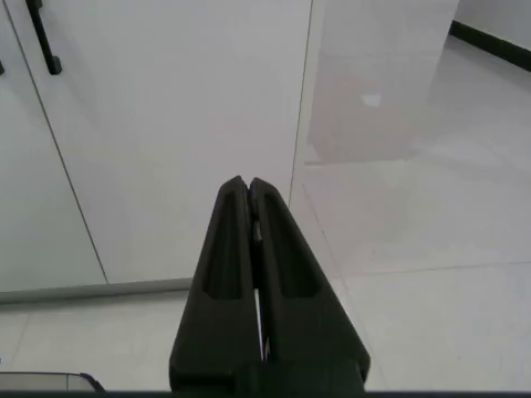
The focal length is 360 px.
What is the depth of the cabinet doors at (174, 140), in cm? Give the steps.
Real size ~ 37.8 cm
Edge pixels: (56, 140), (293, 140)
Apparent size = 293 - 56 = 237 px
Depth = focal length * real size / apparent size = 360 * 37.8 / 237 = 57.4 cm
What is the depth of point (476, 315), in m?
0.797
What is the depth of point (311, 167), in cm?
120.8
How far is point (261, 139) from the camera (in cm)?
58.7
